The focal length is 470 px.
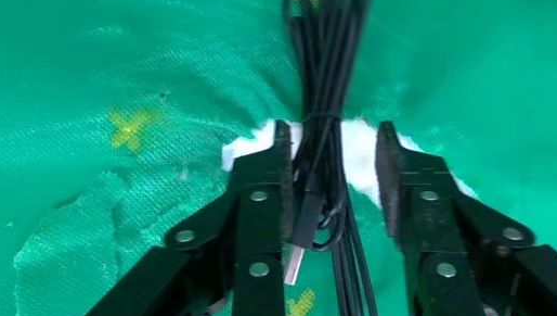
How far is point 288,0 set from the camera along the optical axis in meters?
0.190

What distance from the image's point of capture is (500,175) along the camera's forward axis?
0.215 metres

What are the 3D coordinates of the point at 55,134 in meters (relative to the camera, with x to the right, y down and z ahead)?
(-0.083, -0.009, 0.181)

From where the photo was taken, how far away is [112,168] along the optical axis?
0.184 m

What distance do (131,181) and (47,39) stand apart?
61 mm

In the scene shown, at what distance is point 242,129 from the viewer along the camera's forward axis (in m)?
0.189

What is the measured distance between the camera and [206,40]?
0.187 metres

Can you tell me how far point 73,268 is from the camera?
18.4 cm

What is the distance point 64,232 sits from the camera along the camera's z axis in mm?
182

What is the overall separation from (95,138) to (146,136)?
19mm

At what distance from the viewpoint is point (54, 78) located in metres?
0.180

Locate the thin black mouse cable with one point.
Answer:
[329, 35]

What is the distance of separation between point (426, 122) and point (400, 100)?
0.051 ft

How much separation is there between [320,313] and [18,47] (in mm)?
155

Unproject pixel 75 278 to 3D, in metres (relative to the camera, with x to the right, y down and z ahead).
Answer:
(-0.076, 0.045, 0.184)
